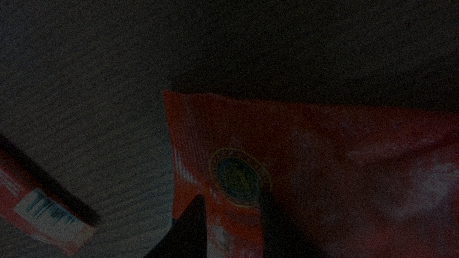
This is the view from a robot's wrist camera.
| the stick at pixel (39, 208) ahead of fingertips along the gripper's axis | 0.022 m. |
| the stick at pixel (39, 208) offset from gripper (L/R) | 0.100 m to the left. |
